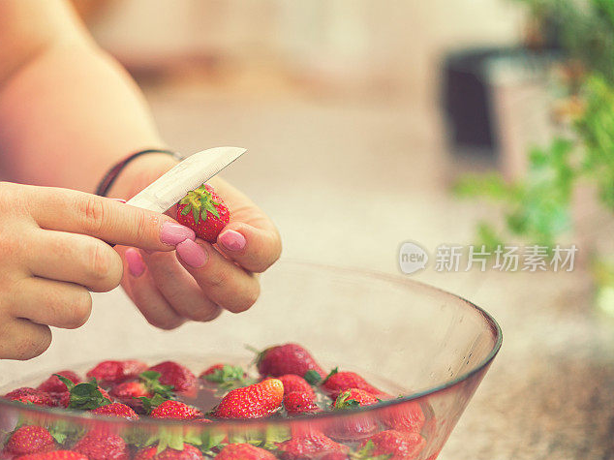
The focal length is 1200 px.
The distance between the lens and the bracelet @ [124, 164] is 75.5 centimetres.
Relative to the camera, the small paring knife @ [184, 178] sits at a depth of 59.2 centimetres.
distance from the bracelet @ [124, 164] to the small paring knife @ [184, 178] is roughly 17.0 centimetres
